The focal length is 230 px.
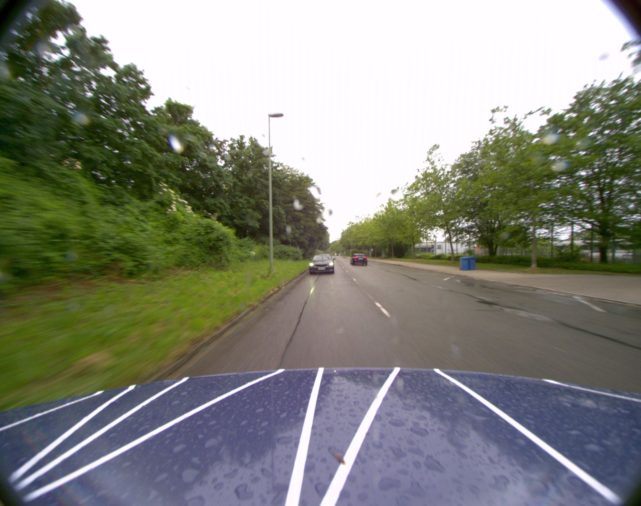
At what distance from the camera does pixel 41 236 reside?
5883 millimetres

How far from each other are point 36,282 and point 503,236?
24.7 m

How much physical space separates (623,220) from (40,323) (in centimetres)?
2795

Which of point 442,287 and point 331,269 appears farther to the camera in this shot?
point 331,269

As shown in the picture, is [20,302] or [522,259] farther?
[522,259]

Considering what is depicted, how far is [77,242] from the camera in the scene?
7.42 m

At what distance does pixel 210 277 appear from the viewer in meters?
10.6

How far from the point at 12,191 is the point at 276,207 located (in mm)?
22639

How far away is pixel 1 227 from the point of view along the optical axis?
5.32 m

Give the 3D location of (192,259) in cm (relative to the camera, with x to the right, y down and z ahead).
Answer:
(-663, 19, 1155)

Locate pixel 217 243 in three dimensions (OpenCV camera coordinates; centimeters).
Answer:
(-575, -64, 1240)

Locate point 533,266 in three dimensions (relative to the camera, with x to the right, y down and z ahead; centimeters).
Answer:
(1427, 72, 1517)

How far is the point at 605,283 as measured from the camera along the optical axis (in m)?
10.3

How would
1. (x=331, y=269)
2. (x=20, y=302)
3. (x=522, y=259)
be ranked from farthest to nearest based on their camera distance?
(x=522, y=259), (x=331, y=269), (x=20, y=302)

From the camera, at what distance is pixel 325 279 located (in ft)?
46.2

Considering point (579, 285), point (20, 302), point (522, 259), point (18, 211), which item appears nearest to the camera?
point (20, 302)

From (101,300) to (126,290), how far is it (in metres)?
1.54

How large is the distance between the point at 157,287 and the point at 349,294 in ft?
21.8

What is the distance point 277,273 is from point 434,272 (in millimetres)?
13015

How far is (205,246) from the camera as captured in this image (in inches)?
482

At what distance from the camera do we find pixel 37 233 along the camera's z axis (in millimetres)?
5449

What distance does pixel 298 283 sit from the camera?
1256 centimetres

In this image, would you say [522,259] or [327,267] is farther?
[522,259]
